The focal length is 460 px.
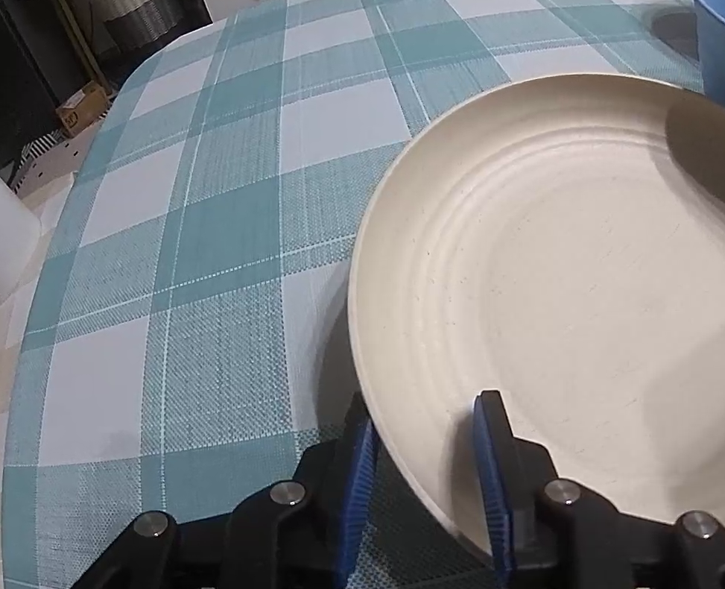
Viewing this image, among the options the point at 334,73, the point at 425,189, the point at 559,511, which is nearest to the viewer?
the point at 559,511

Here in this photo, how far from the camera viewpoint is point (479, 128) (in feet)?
0.595

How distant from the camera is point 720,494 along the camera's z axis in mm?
109

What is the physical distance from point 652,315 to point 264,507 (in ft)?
0.523

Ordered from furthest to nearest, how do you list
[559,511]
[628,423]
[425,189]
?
[425,189] → [628,423] → [559,511]

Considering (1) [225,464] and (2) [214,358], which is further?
(2) [214,358]

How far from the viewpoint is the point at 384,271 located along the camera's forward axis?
155 millimetres

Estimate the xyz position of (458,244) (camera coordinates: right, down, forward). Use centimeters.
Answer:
(3.8, -2.0, 17.5)

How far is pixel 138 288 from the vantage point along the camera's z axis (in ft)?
0.819

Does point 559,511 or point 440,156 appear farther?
point 440,156

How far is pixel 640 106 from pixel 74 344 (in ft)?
1.126

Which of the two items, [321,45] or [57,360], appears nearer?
[57,360]

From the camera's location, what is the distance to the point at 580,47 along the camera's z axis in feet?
1.030

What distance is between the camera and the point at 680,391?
0.138m

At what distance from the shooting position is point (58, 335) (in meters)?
0.247

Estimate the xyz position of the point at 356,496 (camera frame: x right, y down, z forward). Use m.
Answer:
(-0.002, 0.039, 0.083)

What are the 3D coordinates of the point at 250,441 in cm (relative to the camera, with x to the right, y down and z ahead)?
(-4.9, 6.2, 18.2)

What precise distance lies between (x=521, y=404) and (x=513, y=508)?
0.084 meters

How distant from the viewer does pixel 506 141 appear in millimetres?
187

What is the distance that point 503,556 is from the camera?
6.4cm

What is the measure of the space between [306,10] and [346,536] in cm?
53.7

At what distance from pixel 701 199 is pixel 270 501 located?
219 millimetres

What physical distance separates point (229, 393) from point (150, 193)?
0.604ft
